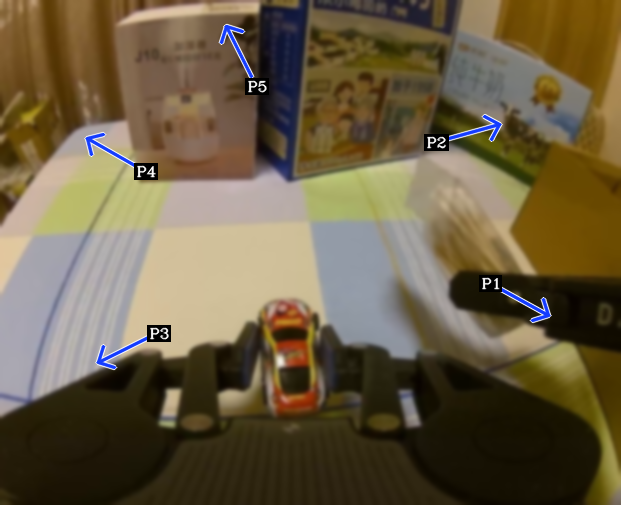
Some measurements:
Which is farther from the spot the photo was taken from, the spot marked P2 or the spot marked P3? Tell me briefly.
The spot marked P2 is the farther one.

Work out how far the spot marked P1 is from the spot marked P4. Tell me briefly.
About 0.561 m.

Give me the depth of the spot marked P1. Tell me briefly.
Maybe 0.090 m.

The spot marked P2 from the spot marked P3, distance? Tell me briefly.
Roughly 0.586 m in a straight line.

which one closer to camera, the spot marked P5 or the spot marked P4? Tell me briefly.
It's the spot marked P5.

